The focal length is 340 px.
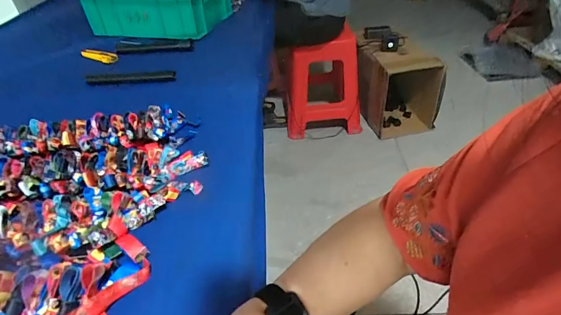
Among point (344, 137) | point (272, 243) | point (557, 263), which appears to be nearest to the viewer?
point (557, 263)

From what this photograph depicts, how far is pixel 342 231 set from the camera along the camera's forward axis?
377 mm

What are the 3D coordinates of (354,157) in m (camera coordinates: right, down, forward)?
(0.374, 0.002, 1.720)

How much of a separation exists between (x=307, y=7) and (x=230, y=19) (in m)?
0.425

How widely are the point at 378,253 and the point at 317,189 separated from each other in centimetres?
117.9

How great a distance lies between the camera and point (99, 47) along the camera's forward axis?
1022 mm

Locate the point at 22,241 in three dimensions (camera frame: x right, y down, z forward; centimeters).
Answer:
(-32.5, 10.7, 43.8)

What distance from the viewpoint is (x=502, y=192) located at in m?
0.241

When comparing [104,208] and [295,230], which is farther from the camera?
[295,230]

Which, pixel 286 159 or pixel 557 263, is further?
pixel 286 159

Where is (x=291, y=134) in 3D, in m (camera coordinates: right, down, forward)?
(0.059, -0.122, 1.813)

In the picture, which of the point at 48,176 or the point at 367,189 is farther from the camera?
the point at 367,189

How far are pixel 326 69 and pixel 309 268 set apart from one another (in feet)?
5.784

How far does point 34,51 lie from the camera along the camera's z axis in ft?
3.611

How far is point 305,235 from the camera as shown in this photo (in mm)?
1322

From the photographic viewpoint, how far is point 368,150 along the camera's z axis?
174.9 cm

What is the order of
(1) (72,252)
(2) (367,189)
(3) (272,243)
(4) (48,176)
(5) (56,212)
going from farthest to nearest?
(2) (367,189)
(3) (272,243)
(4) (48,176)
(5) (56,212)
(1) (72,252)

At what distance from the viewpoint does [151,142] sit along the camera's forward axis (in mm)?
626

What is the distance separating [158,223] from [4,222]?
19.6 cm

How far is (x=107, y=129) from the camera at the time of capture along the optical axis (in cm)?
66.0

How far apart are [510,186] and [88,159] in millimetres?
597

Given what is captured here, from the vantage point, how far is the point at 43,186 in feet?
1.693

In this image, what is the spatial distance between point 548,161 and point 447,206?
9.3 cm
